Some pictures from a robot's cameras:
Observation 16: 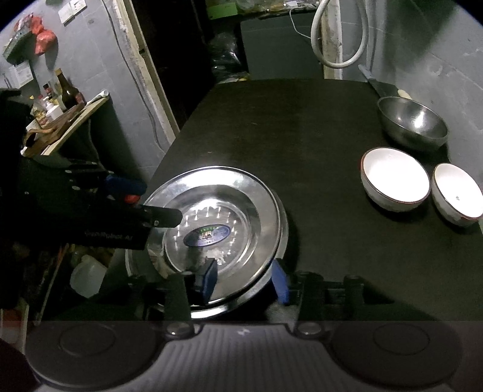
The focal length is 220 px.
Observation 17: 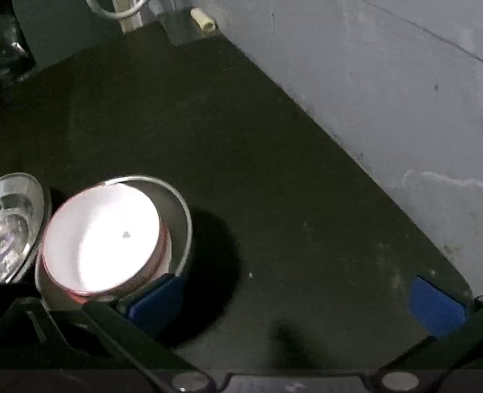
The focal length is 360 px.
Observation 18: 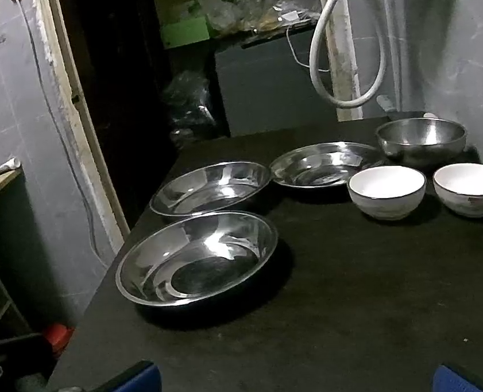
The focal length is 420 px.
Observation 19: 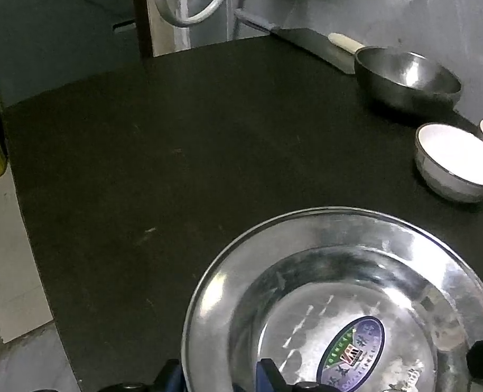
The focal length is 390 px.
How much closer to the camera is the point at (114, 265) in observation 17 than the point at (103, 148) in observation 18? 1015 mm
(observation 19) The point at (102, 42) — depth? 1041 mm
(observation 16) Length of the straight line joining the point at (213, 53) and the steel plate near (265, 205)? 1762 mm
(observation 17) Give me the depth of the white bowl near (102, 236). 238 mm
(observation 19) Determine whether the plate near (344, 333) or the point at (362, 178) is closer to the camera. the plate near (344, 333)
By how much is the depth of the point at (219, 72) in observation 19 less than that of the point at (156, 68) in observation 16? 295 mm
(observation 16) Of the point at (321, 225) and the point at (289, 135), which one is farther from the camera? the point at (289, 135)
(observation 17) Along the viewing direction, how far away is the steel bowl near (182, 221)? 232 mm
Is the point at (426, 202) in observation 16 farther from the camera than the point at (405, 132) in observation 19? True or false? false
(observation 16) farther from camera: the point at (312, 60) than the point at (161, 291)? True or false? true
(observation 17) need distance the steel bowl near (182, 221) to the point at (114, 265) 53 mm
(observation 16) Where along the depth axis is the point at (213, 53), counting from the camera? 1443 mm
